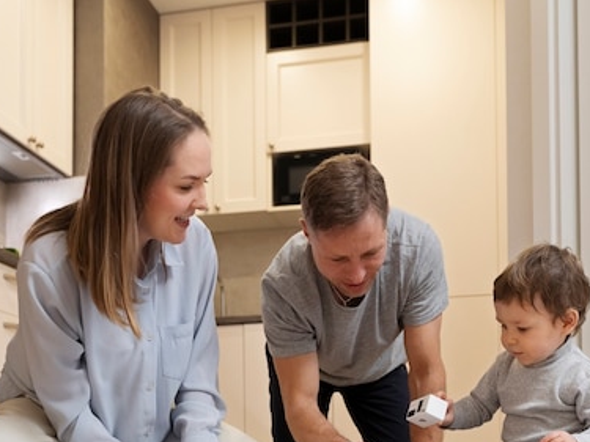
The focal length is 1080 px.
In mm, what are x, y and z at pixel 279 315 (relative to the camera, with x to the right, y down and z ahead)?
(-33, 197, 2244)

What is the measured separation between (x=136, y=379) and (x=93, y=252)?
0.84ft

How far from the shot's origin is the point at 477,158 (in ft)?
16.2

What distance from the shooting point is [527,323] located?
2126mm

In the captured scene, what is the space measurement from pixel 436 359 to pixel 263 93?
3318mm

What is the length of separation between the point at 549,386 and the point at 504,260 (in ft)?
9.00

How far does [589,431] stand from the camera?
2.03 meters

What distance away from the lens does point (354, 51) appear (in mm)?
5328

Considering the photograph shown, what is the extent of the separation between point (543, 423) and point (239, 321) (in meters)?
2.83

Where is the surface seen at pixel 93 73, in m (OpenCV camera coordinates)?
(-0.92, -0.67, 4.93)

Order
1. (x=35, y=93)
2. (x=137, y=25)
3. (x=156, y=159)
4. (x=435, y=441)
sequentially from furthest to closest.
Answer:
(x=137, y=25)
(x=35, y=93)
(x=435, y=441)
(x=156, y=159)

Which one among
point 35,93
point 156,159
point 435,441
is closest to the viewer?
point 156,159

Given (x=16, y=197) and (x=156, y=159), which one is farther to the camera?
(x=16, y=197)

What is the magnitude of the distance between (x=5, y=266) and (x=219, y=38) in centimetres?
225

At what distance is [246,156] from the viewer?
5.40 m

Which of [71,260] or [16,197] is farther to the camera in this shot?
[16,197]

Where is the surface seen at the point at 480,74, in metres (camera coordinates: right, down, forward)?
(0.86, -0.68, 5.00)

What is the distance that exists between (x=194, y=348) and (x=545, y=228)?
1.22 metres

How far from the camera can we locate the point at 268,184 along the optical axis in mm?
5319

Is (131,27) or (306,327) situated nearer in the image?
(306,327)

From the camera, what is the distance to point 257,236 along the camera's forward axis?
5594 millimetres

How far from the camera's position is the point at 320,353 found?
7.86 ft

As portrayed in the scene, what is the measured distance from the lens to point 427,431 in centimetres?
234
